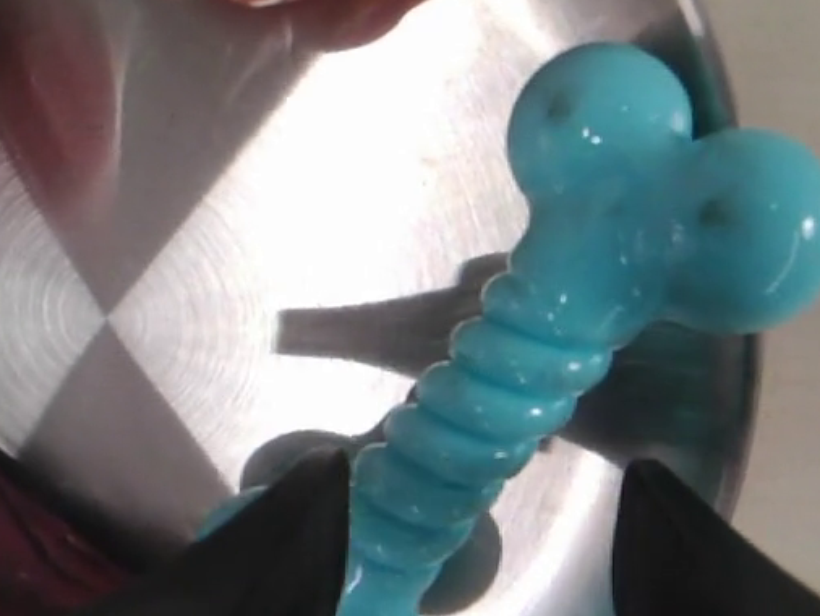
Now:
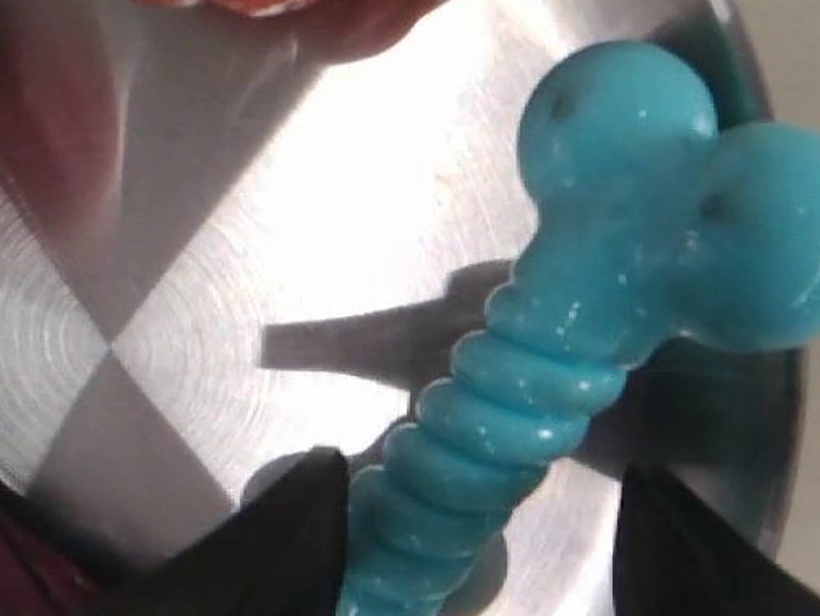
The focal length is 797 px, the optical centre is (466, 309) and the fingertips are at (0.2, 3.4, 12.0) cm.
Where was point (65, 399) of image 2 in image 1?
[62, 367]
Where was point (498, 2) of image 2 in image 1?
out of view
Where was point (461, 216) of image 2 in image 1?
[445, 195]
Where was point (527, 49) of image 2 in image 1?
[509, 40]
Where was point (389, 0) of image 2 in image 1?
out of view
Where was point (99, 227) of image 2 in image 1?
[98, 204]
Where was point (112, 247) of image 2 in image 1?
[110, 222]
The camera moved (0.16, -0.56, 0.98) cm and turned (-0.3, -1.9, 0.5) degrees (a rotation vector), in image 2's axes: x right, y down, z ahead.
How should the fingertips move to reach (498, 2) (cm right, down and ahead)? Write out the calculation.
In image 1: out of view, so can't triangulate
Depth: about 14.0 cm
Right of the camera = (x - centre x) * depth / focal length = (498 - 466) * 14.0 / 797 = 0.6 cm
Down from the camera = (y - centre y) * depth / focal length = (2 - 309) * 14.0 / 797 = -5.4 cm
Offset = (right, down, depth) - fingertips = (0.6, -5.4, 14.0) - (0.2, 3.4, 12.0) = (0.4, -8.8, 2.0) cm
If I closed now, would that point be between the fingertips? no
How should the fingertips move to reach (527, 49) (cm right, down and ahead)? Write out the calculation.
In image 1: (509, 40)
Lens distortion: small, but the point shifts too little to triangulate reliably
Depth: about 14.1 cm
Right of the camera = (x - centre x) * depth / focal length = (527 - 466) * 14.1 / 797 = 1.1 cm
Down from the camera = (y - centre y) * depth / focal length = (49 - 309) * 14.1 / 797 = -4.6 cm
Offset = (right, down, depth) - fingertips = (1.1, -4.6, 14.1) - (0.2, 3.4, 12.0) = (0.9, -8.0, 2.1) cm
If I closed now, would that point be between the fingertips? no
